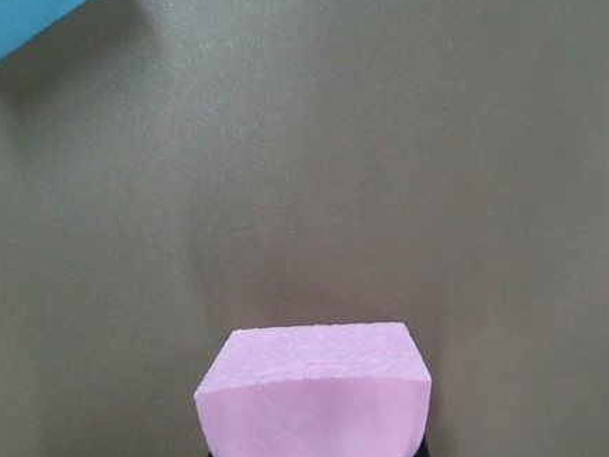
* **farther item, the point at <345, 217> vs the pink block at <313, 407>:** The point at <345, 217>
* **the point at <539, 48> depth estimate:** 18.1 centimetres
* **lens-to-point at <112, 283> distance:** 19.2 centimetres
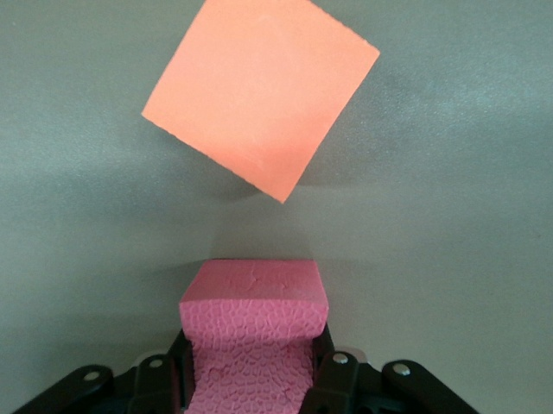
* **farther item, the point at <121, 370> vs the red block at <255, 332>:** The point at <121, 370>
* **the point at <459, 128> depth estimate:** 17.0 centimetres
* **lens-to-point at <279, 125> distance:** 11.4 centimetres
